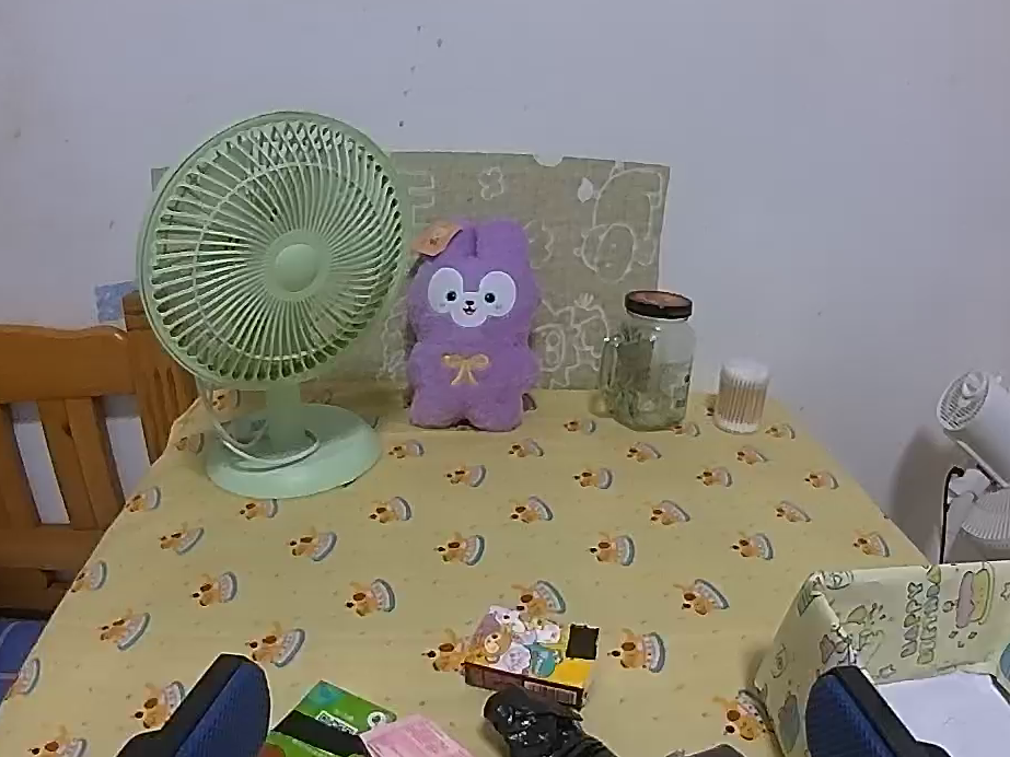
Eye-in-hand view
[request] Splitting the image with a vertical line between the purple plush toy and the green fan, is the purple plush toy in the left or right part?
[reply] right
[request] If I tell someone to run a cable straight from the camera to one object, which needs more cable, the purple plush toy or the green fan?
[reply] the purple plush toy
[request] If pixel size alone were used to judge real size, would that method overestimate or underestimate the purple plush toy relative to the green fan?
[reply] underestimate
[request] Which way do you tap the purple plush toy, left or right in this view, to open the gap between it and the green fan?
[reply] right
